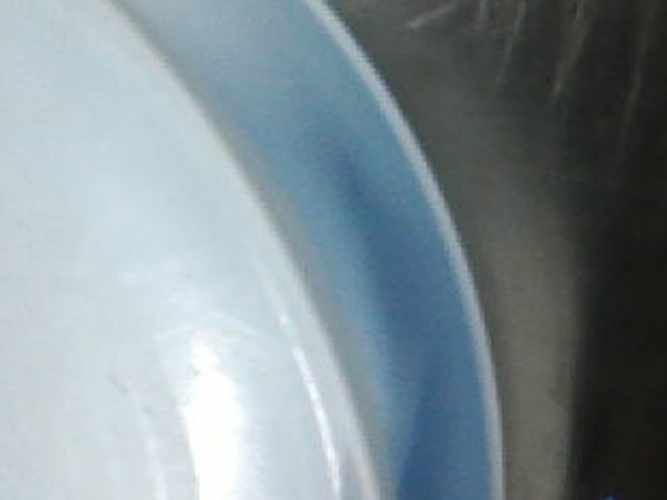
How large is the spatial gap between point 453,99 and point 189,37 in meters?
0.039

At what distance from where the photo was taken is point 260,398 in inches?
5.61

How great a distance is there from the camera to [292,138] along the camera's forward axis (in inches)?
6.08

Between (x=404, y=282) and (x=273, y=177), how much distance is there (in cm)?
2.4

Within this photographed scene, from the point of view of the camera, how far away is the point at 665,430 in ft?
0.458

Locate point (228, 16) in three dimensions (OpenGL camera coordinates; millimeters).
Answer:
(-15, 34, -157)

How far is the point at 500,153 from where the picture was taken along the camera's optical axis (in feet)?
0.479

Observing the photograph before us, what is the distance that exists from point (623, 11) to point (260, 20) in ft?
0.167

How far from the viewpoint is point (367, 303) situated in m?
0.153

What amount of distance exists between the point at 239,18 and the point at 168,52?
0.012 meters

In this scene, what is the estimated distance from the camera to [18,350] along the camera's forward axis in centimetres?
15.4

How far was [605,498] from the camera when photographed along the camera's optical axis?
5.66 inches

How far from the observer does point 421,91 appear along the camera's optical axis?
0.491 ft

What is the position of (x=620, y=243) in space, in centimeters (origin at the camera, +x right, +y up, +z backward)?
(3.8, 0.1, -14.0)

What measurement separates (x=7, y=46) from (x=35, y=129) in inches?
0.44

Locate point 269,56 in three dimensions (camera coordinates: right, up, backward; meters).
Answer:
(-0.009, 0.028, -0.155)

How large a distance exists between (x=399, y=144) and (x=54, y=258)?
51mm

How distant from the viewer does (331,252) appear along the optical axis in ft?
0.503
